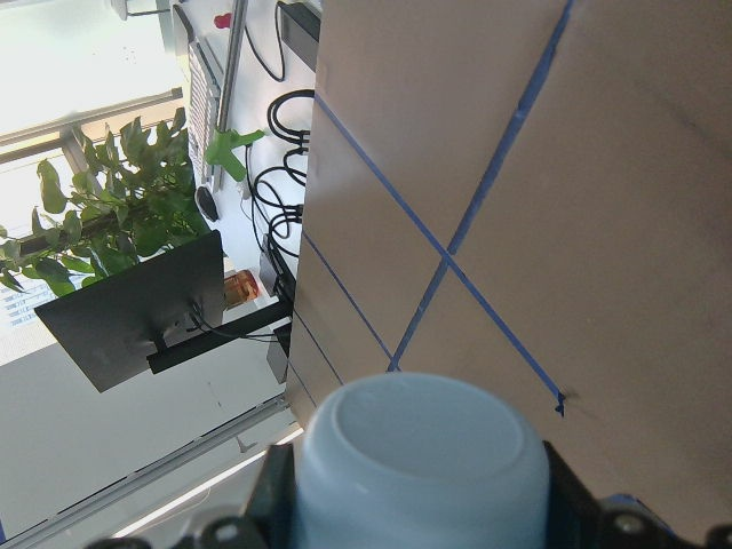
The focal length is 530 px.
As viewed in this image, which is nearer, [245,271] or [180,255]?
[180,255]

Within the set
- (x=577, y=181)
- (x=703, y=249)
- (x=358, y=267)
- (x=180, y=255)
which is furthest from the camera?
(x=180, y=255)

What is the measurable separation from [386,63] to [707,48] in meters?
0.262

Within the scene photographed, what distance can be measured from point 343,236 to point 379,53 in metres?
0.257

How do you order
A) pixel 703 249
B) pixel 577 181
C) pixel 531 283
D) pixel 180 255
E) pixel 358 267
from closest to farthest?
pixel 703 249 < pixel 577 181 < pixel 531 283 < pixel 358 267 < pixel 180 255

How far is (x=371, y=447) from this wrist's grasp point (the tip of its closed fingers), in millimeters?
40

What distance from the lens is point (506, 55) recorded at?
0.342 meters

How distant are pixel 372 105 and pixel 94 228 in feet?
8.960

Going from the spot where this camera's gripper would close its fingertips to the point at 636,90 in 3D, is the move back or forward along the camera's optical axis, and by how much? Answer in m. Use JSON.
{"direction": "forward", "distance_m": 0.120}

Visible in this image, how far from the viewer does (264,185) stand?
107.8 centimetres

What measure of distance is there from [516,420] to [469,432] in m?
0.014

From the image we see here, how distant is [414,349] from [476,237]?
22.2cm

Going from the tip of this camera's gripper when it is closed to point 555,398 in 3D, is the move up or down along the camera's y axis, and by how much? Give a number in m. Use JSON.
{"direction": "down", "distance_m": 0.046}

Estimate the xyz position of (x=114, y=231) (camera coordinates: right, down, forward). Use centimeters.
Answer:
(-135.5, -23.0, 284.4)

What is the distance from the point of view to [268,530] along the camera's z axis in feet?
0.377

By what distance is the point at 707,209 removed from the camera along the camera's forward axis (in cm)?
27.5

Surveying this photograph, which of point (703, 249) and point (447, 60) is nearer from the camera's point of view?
point (703, 249)

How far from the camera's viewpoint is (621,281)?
0.339 metres

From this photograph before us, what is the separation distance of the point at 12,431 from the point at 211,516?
2639 mm

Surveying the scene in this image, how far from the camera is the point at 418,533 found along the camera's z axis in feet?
0.367

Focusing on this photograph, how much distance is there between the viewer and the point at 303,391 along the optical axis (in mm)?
1179

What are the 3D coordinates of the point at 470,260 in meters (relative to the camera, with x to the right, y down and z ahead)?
(0.089, -0.012, 0.464)

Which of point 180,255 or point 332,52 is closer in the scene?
point 332,52

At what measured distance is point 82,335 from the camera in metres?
0.957

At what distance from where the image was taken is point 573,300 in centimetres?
38.0

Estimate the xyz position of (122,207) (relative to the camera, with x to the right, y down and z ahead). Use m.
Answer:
(-1.285, -0.350, 2.783)

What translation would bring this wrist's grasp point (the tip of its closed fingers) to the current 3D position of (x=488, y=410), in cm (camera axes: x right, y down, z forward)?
(2.0, -2.2, -1.9)
